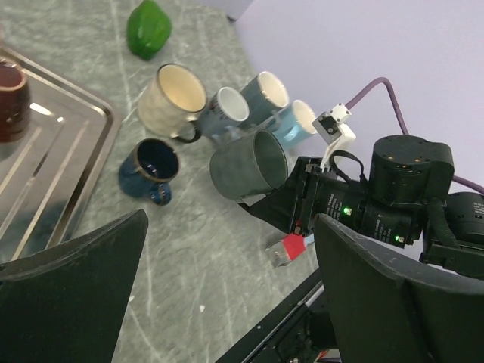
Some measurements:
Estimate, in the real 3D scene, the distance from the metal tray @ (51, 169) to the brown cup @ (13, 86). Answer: 11.0cm
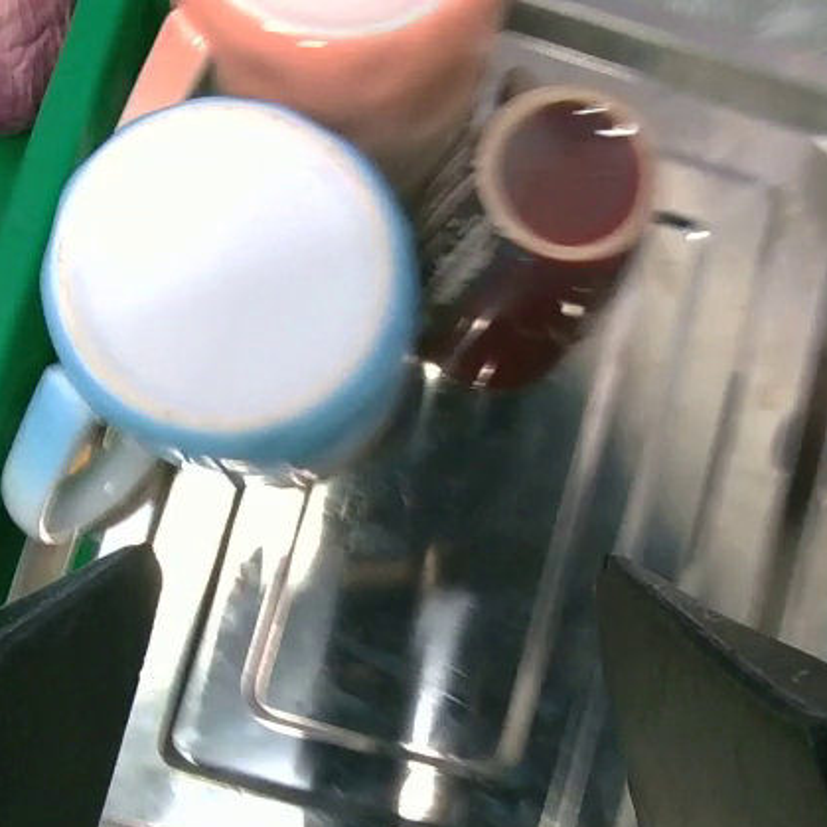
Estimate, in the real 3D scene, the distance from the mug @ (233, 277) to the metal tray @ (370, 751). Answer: 15.7cm
